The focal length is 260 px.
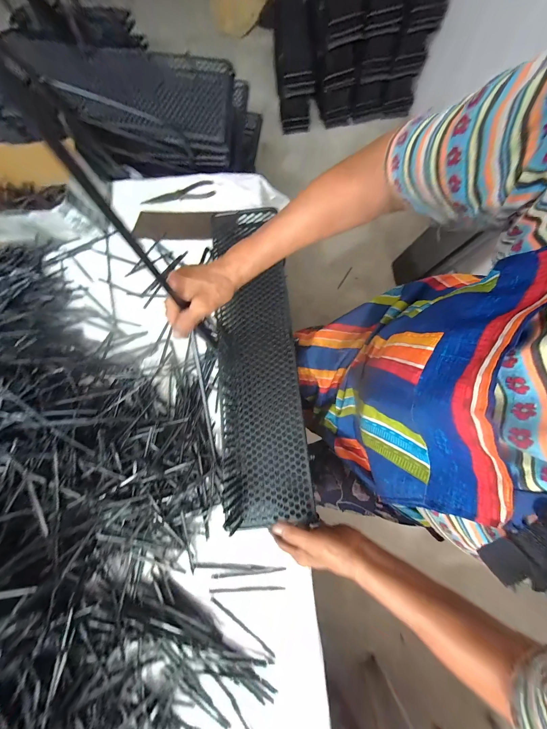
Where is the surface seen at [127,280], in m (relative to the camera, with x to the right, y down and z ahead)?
(-0.362, -0.208, 0.654)

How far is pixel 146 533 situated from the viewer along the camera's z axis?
0.470 m

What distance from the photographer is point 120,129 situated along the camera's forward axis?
597 mm

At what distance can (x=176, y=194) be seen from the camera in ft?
2.309

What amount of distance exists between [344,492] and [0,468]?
1.918 feet

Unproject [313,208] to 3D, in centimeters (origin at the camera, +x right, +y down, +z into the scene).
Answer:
(4.5, -17.7, 30.1)

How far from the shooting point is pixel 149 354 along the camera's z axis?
59.0 centimetres

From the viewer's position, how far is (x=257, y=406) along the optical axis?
464 millimetres

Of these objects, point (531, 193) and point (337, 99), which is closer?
point (531, 193)

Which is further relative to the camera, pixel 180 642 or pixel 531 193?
pixel 180 642

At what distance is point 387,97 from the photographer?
142.0 centimetres

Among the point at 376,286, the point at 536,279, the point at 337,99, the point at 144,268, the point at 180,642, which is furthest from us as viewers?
the point at 337,99

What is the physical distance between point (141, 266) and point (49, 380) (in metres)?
0.333

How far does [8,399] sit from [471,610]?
762mm

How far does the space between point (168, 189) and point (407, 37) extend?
1.440 metres

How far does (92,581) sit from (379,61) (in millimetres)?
2189

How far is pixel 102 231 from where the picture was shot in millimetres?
668

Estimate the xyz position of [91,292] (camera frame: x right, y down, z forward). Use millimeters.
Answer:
(-451, -180, 654)

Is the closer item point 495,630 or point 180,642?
point 495,630

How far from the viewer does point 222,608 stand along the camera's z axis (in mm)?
460

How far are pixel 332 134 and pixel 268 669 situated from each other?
7.231 ft

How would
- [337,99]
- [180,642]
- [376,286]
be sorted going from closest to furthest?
[180,642] < [376,286] < [337,99]

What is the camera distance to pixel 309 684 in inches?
16.78
